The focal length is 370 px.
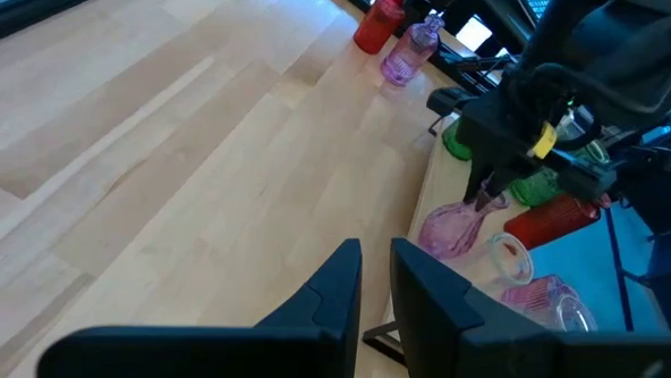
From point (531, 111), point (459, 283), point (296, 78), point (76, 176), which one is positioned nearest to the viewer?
point (459, 283)

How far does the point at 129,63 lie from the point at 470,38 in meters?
0.937

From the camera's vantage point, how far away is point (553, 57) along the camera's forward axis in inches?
11.31

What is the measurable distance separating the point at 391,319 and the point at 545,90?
276mm

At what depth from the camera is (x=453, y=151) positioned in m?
0.574

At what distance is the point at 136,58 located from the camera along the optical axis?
453 millimetres

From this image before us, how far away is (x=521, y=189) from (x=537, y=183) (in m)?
0.027

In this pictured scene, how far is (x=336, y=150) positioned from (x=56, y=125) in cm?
32.7

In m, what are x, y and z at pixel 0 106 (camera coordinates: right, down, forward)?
(-0.326, -0.081, 0.356)

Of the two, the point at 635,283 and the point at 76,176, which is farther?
the point at 635,283

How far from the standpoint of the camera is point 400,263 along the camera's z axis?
0.090m

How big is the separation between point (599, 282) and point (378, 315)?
7.712ft

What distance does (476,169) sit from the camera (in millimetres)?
377

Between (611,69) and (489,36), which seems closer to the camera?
(611,69)

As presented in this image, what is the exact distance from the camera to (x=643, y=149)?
2856 millimetres

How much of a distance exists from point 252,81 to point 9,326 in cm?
37.7

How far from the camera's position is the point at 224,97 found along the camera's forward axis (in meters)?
0.487

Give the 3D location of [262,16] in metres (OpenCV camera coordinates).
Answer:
(-0.120, -0.283, 0.601)

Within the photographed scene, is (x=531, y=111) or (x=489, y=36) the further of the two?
(x=489, y=36)

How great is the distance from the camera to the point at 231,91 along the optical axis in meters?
0.496

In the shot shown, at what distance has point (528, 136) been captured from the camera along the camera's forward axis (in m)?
0.281

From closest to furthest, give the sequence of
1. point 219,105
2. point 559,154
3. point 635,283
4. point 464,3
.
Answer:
1. point 559,154
2. point 219,105
3. point 464,3
4. point 635,283

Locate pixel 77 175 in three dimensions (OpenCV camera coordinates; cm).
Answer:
(-25.3, -1.3, 35.9)
